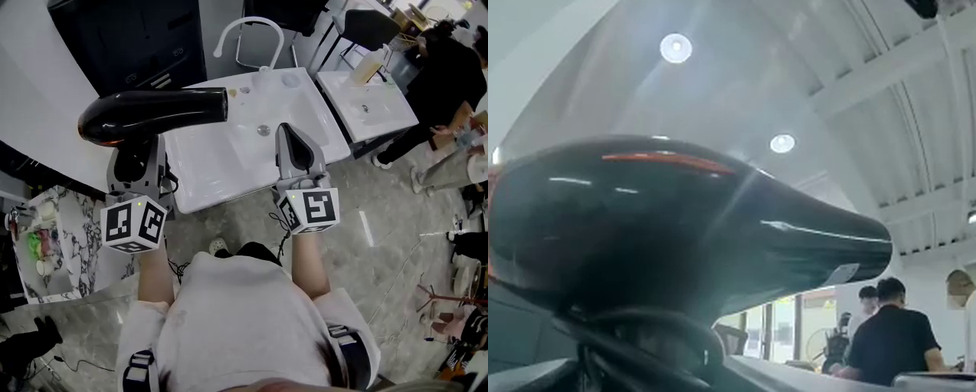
How far into the scene is the hair dryer at pixel column 660, row 222, counting from the camera? Answer: About 8.4 centimeters
Who's farther from the camera here, the surface at column 573, row 290 or the surface at column 563, row 80? Answer: The surface at column 563, row 80
Say which is nearer to the lens: the surface at column 642, row 340 or the surface at column 562, row 125. Answer: The surface at column 642, row 340
Need to know if the surface at column 675, row 264 is further from the camera than the surface at column 816, row 173. Answer: No
Can you tell if the surface at column 814, row 124 is more than 80 centimeters away from the camera? Answer: Yes
How far is it from the surface at column 563, row 80 over to the hair dryer at pixel column 660, row 222? Answer: About 604.9 centimeters
